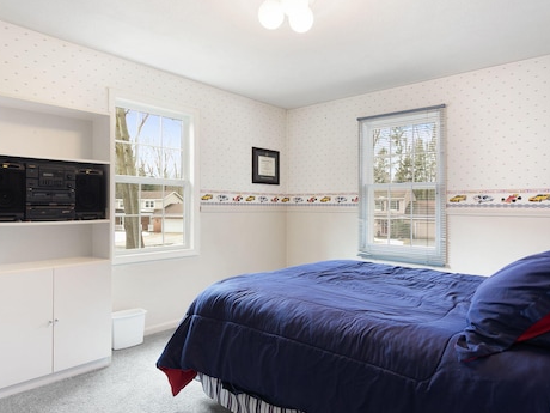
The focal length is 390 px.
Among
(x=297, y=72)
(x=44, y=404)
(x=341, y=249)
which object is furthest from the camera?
(x=341, y=249)

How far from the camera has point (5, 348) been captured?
7.99 feet

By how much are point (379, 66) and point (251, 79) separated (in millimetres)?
1238

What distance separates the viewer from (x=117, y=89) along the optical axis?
336 cm

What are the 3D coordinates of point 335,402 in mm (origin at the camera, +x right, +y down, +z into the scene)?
(239, 772, 1507)

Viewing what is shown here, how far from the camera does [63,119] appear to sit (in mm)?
3074

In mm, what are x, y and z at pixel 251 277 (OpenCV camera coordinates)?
(-147, 452, 2477)

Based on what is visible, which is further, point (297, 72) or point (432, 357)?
point (297, 72)

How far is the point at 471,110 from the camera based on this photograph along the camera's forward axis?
351 cm

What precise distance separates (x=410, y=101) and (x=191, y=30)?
227 centimetres

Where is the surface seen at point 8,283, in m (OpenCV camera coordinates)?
(-1.65, 0.48, 2.46)

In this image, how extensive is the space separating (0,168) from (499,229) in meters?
3.82

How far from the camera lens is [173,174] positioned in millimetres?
3916

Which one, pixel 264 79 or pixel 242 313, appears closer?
pixel 242 313

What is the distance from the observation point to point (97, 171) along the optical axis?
2.93 metres

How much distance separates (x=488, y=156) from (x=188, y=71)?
2.86 metres

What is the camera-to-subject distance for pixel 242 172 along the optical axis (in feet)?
14.5

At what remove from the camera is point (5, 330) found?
8.00ft

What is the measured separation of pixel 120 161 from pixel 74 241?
0.85 meters

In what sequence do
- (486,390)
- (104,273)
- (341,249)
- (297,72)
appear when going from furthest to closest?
(341,249) > (297,72) > (104,273) > (486,390)

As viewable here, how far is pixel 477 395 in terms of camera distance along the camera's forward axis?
1.20m

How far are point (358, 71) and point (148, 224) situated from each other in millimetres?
2443
